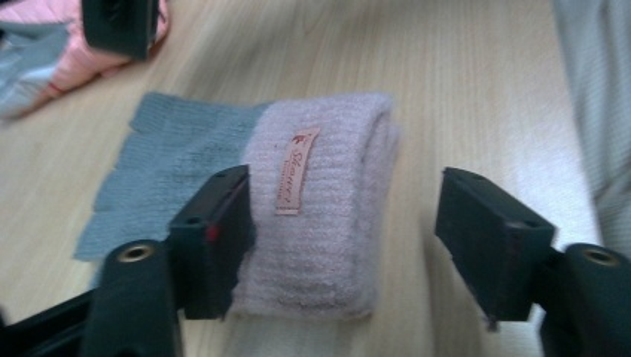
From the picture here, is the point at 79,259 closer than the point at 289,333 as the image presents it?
No

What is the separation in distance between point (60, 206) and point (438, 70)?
0.240 metres

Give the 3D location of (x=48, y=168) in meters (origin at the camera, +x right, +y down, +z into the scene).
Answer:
(-0.196, -0.007, 0.235)

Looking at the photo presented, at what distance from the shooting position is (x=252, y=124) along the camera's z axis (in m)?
0.163

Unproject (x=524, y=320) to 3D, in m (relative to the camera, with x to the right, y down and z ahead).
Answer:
(0.046, 0.031, 0.071)

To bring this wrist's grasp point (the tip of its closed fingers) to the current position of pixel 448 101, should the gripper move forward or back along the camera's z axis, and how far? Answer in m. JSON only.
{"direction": "forward", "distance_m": 0.029}

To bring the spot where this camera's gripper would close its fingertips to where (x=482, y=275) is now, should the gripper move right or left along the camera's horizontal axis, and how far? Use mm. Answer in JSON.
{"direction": "right", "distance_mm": 29}

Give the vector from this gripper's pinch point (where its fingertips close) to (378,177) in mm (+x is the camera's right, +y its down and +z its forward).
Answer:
(14, -8, 7)

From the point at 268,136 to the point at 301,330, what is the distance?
0.244ft

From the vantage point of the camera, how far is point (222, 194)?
3.34 inches

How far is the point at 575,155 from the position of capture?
11.3cm

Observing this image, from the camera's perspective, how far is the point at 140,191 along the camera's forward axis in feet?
0.560

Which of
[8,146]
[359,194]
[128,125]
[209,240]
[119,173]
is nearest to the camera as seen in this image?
[209,240]

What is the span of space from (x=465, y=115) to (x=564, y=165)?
4.1cm

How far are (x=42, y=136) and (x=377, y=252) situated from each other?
29.3cm

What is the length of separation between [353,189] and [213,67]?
0.554ft

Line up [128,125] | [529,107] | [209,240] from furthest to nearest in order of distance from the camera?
[128,125], [529,107], [209,240]

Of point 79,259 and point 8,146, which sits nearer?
point 79,259

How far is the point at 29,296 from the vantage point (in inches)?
6.92

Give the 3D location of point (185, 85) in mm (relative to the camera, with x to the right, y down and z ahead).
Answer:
(-90, -65, 224)

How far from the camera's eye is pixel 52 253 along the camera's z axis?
18.7 centimetres

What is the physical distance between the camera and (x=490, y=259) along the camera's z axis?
7.2 centimetres

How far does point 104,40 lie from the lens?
13.3 cm

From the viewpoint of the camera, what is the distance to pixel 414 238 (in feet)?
0.392

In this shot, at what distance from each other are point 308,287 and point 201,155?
0.094m

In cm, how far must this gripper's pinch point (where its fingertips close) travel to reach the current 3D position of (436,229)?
3.5

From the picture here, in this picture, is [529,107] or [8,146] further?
[8,146]
